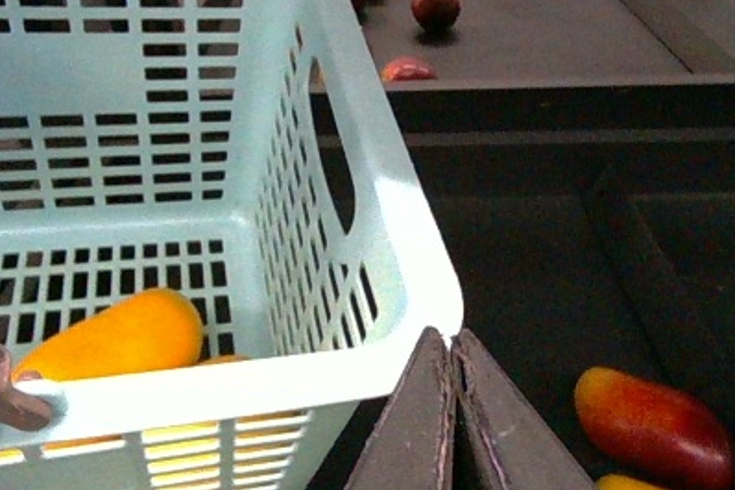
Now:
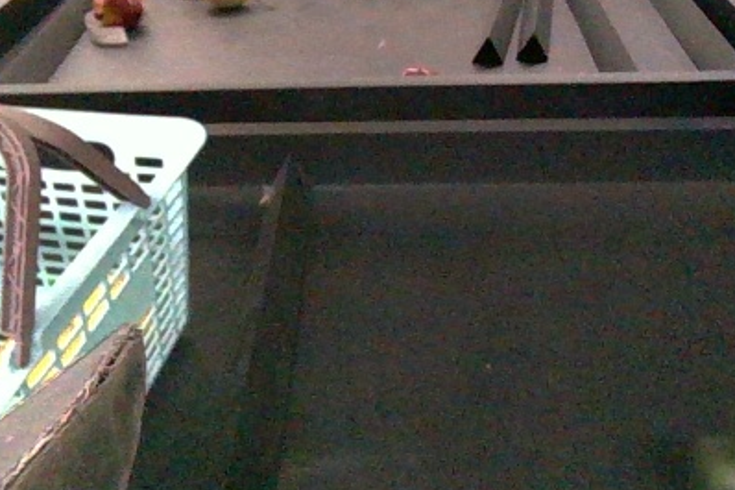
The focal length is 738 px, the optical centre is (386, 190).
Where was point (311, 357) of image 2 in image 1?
hidden
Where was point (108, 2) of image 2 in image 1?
hidden
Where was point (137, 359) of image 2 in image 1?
on the gripper
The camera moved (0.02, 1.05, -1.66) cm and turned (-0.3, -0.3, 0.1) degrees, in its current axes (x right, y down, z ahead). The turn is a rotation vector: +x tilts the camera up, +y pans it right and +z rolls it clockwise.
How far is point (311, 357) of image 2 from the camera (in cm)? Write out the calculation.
In image 1: hidden, so can't triangulate
Depth ≈ 64.4 cm
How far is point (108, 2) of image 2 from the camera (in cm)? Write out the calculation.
In image 1: hidden, so can't triangulate
Depth ≈ 117.9 cm
